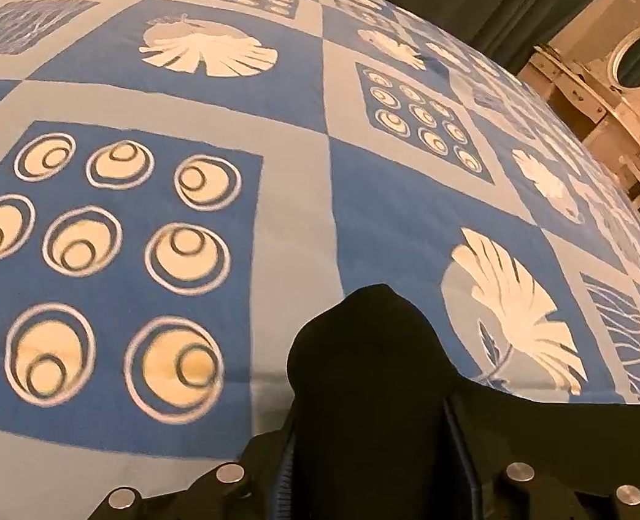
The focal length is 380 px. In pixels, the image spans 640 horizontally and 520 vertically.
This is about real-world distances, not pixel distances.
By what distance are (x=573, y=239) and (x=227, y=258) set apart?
407 millimetres

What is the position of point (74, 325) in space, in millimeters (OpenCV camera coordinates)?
(-94, 21, 121)

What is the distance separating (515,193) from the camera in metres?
0.381

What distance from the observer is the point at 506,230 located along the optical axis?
1.013ft

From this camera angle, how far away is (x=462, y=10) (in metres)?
2.357

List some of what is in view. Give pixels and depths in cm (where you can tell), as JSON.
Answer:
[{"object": "pants", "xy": [373, 387]}, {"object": "blue patterned bedspread", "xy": [116, 264], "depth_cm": 14.5}]

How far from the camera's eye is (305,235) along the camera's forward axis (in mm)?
198

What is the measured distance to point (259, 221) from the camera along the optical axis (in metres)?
0.193

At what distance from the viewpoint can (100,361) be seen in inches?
4.62

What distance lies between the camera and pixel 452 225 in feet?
0.884

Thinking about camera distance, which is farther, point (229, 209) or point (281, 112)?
point (281, 112)

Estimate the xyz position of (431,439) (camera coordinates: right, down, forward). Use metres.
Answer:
(0.033, 0.054, 0.102)

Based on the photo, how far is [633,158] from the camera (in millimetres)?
1842

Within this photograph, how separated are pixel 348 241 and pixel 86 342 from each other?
0.142 meters

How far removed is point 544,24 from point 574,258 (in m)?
3.287

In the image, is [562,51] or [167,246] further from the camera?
[562,51]

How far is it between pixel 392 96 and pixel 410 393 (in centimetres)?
37.7

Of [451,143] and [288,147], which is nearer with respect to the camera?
[288,147]
